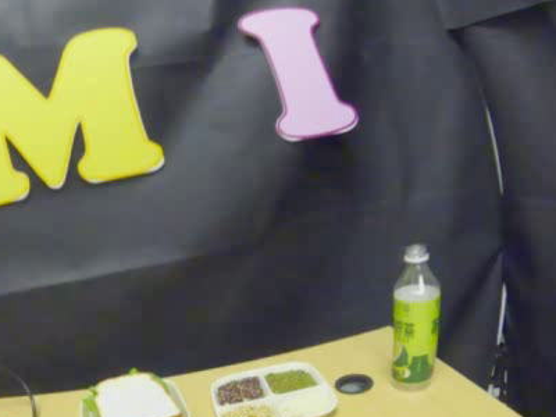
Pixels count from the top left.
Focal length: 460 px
1. What distance is point (209,36) from the camera at?
Options: 790 mm | 78 mm | 364 mm | 168 mm
790 mm
2. How much distance separates the camera from point (402,111)?
Options: 1493 mm | 542 mm | 900 mm | 327 mm
900 mm
3. Looking at this photo, what's the depth of point (344,116)?
Options: 602 mm | 290 mm | 418 mm | 866 mm
866 mm
4. What's the depth to point (348,127)?
Options: 1685 mm | 870 mm | 449 mm
870 mm
5. If I drew a straight line from point (344,116) to point (209,36), how long would it be?
Options: 305 mm | 89 mm | 165 mm
305 mm
6. What is the distance between point (285,150) and point (463,349), measured point to point?
Options: 238 mm | 143 mm | 398 mm | 664 mm
664 mm
7. What depth would a depth sensor at the camera report for point (463,349)?
Options: 7998 mm | 1951 mm | 964 mm | 3951 mm
964 mm
8. Estimate how far point (275,153) lies from point (402,111) in the physical scene.
Options: 581 mm | 302 mm | 157 mm
302 mm
